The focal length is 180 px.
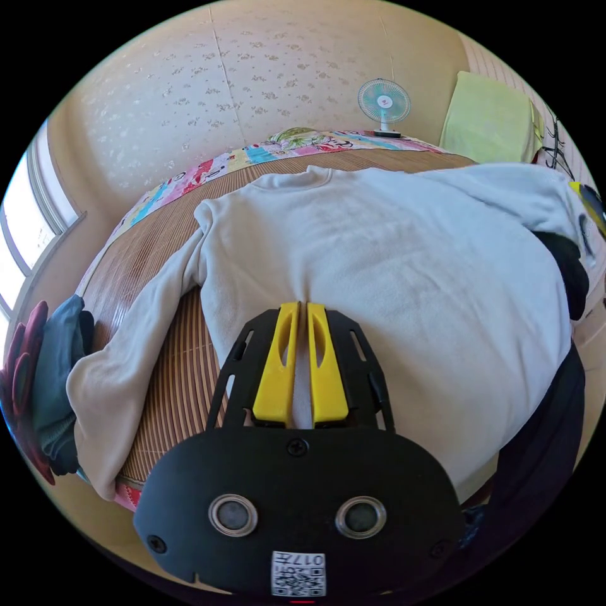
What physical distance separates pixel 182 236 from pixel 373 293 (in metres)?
0.50

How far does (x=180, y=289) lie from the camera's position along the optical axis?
25.0 cm

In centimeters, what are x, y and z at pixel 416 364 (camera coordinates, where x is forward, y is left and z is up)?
(16.8, -12.0, -6.0)

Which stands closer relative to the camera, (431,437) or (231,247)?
(431,437)

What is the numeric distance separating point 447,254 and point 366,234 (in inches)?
6.17

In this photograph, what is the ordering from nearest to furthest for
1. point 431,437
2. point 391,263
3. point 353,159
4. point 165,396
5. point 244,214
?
point 431,437 → point 165,396 → point 391,263 → point 244,214 → point 353,159

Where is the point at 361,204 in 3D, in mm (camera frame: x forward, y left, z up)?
(350, -125, 240)

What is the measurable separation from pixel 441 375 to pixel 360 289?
146mm

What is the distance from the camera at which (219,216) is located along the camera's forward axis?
0.32 meters

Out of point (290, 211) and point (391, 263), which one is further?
point (290, 211)

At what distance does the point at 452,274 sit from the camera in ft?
0.74

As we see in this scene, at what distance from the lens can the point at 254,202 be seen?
15.07 inches

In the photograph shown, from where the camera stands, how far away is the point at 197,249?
26.3 centimetres

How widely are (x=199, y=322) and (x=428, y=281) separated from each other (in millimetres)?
342

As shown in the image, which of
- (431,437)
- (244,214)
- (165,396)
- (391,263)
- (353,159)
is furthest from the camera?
(353,159)

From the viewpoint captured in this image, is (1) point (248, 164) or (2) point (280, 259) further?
(1) point (248, 164)

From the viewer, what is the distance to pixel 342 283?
0.23 meters

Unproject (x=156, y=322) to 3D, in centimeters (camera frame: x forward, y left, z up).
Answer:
(21.2, 22.8, -1.8)

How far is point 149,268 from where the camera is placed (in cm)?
34.9

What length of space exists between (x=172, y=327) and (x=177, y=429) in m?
0.16

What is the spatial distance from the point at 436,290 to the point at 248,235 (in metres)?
0.33

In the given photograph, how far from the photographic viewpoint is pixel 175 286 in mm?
242

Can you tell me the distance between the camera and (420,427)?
134 millimetres
